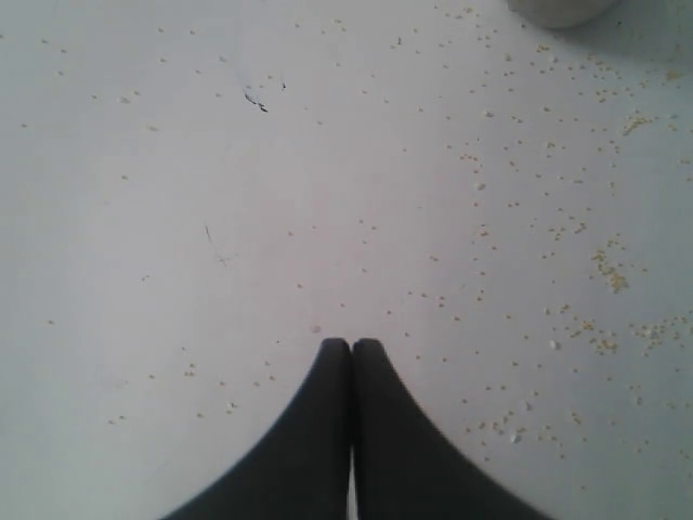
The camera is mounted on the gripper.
For point column 255, row 66 versus point column 314, row 485, the deeper object is point column 255, row 66.
Measured from the camera, point column 276, row 143 is 27.1 cm away.
Point column 172, row 137 has a depth from the camera of 26.7 cm.
From the lens, point column 309, row 366 is about 25.6 cm away.
Looking through the camera, point column 85, row 386 is about 24.6 cm away.
